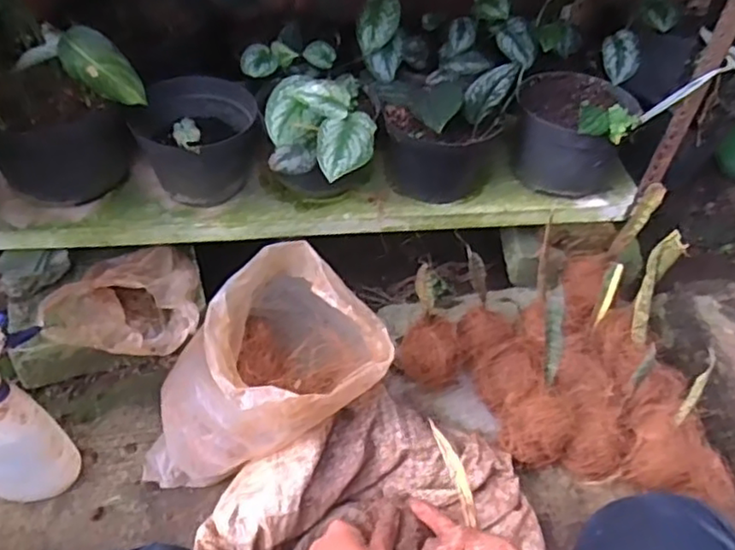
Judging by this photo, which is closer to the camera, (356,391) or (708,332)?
(356,391)

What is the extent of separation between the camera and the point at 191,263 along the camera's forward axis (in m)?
0.990

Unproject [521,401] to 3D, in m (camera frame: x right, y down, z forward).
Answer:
(0.201, 0.165, 0.837)

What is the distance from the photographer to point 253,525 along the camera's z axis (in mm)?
695

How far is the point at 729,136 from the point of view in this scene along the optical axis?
1280mm

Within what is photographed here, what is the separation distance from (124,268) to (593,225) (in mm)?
706

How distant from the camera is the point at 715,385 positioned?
3.361ft

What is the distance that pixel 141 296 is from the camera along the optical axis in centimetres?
89.4

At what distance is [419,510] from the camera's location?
589mm

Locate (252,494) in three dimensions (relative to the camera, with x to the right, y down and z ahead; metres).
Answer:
(-0.127, 0.242, 0.709)

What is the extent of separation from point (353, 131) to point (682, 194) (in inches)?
32.78

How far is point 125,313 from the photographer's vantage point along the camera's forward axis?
87.7cm

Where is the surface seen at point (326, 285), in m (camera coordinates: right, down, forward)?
(-0.045, 0.012, 0.698)

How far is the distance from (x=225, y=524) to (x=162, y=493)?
0.152 meters

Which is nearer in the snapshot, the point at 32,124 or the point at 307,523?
the point at 307,523

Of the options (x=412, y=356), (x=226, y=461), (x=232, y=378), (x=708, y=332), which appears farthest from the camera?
(x=708, y=332)

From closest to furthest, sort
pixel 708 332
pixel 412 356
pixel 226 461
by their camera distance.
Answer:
pixel 226 461 → pixel 412 356 → pixel 708 332

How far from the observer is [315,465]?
2.409 feet

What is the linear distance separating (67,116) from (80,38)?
15.0 centimetres

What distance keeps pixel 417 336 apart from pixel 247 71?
43.3cm

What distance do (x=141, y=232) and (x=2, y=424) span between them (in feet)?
1.065

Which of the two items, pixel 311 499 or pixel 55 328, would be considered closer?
pixel 311 499

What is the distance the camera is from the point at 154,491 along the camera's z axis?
817 millimetres
